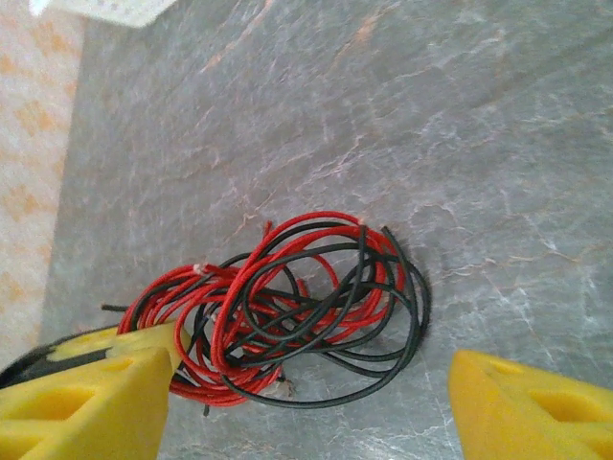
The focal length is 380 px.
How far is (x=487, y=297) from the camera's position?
0.554 feet

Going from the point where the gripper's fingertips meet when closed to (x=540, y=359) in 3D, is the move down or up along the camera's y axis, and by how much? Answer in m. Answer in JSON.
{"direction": "down", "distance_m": 0.019}

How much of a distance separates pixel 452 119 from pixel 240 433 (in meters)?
0.239

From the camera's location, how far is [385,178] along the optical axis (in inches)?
8.29

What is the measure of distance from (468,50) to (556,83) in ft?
0.155

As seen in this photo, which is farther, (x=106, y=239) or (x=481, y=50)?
(x=106, y=239)

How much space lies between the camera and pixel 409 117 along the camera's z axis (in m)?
0.207

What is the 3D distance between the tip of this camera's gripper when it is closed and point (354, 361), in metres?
0.123

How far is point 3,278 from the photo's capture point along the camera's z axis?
576 mm

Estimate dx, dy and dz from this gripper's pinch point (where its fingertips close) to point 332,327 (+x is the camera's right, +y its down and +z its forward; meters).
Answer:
(0.010, 0.011, 0.081)

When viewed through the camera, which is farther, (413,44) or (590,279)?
(413,44)

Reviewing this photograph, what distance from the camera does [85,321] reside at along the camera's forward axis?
0.444 meters

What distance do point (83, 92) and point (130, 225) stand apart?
0.301 m

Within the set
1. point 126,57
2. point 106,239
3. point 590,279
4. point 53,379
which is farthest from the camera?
point 126,57

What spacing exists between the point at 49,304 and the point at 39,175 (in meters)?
0.226

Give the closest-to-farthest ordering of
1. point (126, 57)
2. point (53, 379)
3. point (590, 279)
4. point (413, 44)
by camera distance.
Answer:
point (53, 379)
point (590, 279)
point (413, 44)
point (126, 57)

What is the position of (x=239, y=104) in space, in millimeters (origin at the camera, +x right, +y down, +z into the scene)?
(-58, -100, 308)

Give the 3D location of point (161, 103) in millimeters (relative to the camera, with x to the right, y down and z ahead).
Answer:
(-159, -132, 398)

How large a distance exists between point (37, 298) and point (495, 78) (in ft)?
2.341

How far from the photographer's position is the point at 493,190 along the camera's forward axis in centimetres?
17.3

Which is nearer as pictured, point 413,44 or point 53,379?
point 53,379

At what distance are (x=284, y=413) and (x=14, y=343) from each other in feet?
1.889

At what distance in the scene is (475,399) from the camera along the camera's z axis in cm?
8.1

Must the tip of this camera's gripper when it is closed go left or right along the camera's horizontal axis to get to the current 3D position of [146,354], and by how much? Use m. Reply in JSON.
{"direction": "left", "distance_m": 0.038}

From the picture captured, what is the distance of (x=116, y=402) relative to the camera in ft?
0.227

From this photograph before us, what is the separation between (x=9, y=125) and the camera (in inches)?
23.12

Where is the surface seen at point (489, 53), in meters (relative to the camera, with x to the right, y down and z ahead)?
(0.088, -0.085, 0.183)
